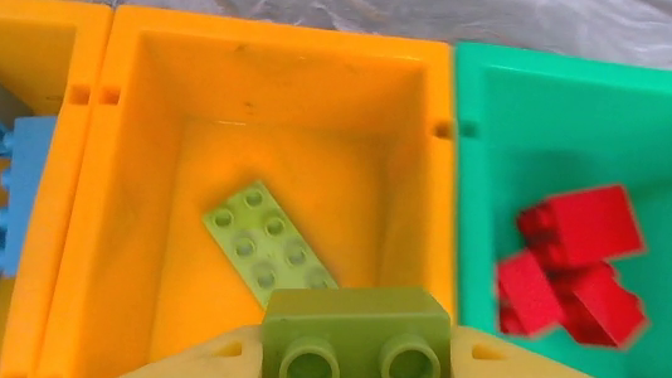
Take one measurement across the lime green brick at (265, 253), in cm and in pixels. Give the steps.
Real size ≈ 3.0 cm
Opposite edges: (239, 272), (297, 232)
Apparent size = √((297 − 239)² + (272 − 232)²) = 70 px
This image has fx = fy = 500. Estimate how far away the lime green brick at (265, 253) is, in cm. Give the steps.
Depth = focal length × real size ÷ apparent size = 500 × 3.0 ÷ 70 = 21.4 cm
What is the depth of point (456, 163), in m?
0.170
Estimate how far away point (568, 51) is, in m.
0.282
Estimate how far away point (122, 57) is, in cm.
16.4
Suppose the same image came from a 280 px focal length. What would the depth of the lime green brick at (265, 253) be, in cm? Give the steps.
Depth = focal length × real size ÷ apparent size = 280 × 3.0 ÷ 70 = 12.0 cm
